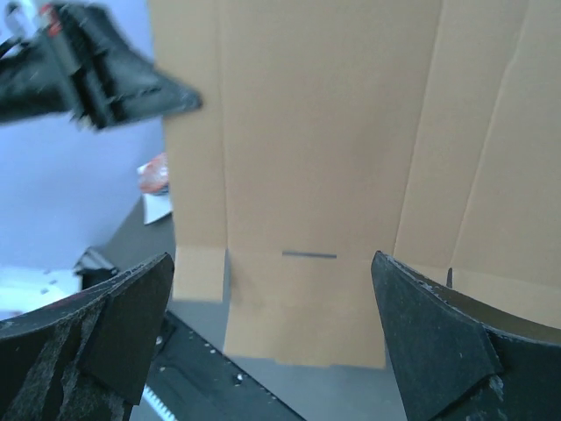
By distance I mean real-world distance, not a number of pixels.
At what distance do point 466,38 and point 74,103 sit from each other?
0.319 meters

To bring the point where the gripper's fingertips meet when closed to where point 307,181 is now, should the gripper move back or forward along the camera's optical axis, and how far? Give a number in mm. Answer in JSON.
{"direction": "forward", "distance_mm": 185}

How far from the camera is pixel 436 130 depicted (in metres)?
0.295

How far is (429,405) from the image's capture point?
0.094m

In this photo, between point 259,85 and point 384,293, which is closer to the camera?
point 384,293

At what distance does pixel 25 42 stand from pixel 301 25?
22.5cm

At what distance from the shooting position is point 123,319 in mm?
100

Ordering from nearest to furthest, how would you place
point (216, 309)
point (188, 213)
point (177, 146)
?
point (177, 146), point (188, 213), point (216, 309)

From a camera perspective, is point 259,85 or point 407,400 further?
point 259,85

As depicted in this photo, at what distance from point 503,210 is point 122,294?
0.345m

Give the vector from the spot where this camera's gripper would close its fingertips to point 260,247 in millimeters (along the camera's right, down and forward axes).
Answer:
(-17, 16, 218)

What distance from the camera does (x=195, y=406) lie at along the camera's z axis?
51.4cm

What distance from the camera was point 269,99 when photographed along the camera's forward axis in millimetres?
305

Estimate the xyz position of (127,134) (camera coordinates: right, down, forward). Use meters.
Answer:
(-0.383, -0.197, 0.855)

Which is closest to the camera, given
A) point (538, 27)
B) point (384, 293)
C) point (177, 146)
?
point (384, 293)

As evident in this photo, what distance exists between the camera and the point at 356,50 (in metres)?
0.279

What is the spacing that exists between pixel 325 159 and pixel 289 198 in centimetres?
5.3

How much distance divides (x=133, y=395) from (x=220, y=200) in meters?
0.252

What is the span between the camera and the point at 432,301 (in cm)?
9.3

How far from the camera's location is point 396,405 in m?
0.404

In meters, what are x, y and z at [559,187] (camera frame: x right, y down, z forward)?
(0.258, -0.024, 0.313)

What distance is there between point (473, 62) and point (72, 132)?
0.793 meters

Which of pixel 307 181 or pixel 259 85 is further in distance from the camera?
pixel 307 181

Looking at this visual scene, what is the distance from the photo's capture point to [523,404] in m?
0.062

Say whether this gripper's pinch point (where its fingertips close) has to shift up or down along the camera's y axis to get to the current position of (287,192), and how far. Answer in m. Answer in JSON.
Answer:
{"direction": "up", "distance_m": 0.041}

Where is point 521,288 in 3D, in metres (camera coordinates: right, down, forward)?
(0.237, 0.074, 0.335)

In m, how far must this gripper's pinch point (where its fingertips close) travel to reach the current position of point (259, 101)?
0.199
